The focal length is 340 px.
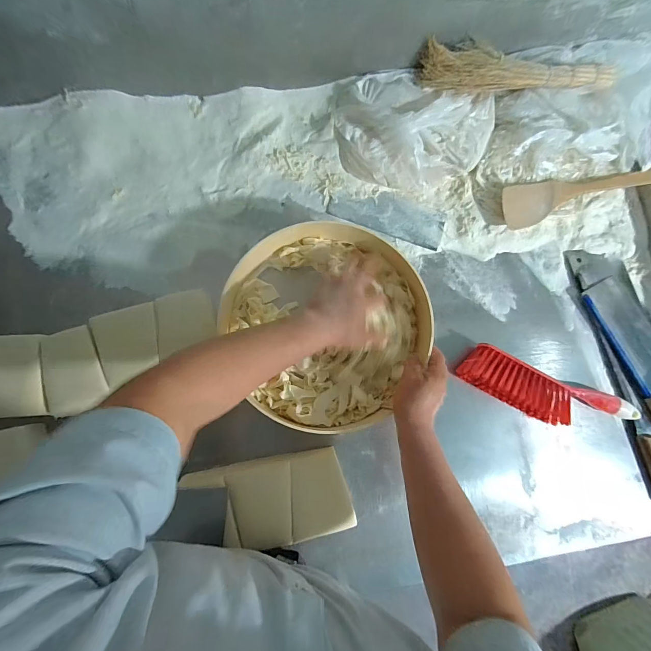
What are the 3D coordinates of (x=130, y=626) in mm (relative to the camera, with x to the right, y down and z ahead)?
(-95, 147, 160)

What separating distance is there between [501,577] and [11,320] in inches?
27.22

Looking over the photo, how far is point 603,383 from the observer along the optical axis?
0.556 m

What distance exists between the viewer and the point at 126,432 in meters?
0.243

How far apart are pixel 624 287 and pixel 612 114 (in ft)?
0.925

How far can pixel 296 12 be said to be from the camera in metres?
0.447

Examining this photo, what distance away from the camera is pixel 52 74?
505mm

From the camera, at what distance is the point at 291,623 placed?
221 millimetres

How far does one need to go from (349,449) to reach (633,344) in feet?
1.712

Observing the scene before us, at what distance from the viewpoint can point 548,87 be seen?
53.2 cm

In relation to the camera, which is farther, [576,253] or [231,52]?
[576,253]

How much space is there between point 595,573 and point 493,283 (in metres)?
1.357

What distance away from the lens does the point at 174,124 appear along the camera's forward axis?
0.550 m

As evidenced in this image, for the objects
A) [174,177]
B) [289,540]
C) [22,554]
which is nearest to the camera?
[22,554]

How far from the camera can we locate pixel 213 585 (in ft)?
0.709

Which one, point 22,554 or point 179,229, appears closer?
point 22,554

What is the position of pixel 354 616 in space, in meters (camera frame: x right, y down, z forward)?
(0.024, 0.231, 0.256)

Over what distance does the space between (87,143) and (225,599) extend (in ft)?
2.059

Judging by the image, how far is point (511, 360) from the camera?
50.9 centimetres

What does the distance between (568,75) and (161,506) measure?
764mm

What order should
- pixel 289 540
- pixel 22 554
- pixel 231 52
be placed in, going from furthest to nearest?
pixel 231 52 → pixel 289 540 → pixel 22 554

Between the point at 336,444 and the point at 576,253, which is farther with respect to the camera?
the point at 576,253

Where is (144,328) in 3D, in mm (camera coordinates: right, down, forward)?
(-249, 5, 470)
